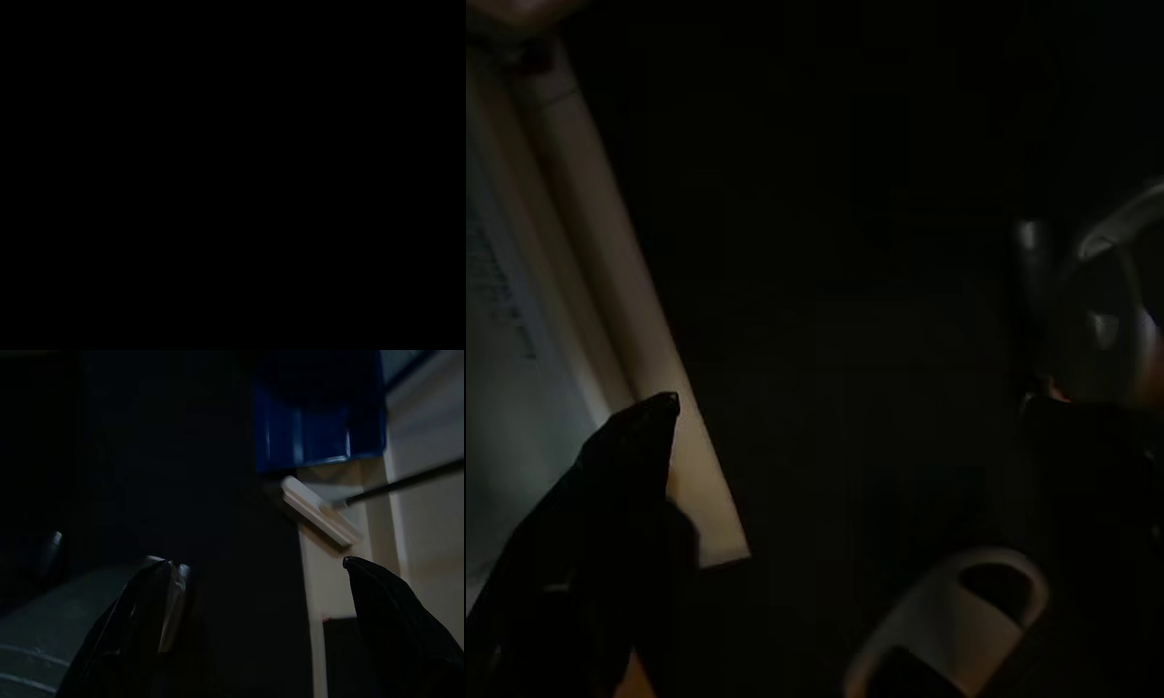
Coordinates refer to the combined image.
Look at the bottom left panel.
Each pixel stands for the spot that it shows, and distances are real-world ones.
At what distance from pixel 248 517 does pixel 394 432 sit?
1.016ft

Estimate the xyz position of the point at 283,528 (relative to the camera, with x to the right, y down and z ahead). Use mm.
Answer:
(108, 9, 604)

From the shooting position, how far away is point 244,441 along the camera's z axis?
1.969 feet

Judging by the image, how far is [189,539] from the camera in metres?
0.58

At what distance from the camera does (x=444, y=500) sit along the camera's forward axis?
1.450 ft

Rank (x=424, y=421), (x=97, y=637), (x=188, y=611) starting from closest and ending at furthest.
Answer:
(x=97, y=637) → (x=424, y=421) → (x=188, y=611)

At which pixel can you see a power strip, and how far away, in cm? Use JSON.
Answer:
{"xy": [319, 520], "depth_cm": 54.6}

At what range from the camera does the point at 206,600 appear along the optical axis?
0.58m

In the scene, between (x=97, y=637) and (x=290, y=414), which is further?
(x=290, y=414)

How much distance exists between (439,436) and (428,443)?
0.02 meters

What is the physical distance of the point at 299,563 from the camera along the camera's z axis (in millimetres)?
604

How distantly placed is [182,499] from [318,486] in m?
0.28

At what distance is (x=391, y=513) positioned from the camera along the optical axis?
1.798ft

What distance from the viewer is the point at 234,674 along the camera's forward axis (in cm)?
58.2

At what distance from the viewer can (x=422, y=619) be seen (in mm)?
72

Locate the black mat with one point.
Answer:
[181,459]

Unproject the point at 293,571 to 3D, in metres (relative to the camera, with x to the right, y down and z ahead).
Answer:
(0.127, 0.095, 0.602)

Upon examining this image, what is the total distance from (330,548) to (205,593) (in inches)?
10.67

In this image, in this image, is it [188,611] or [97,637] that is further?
[188,611]
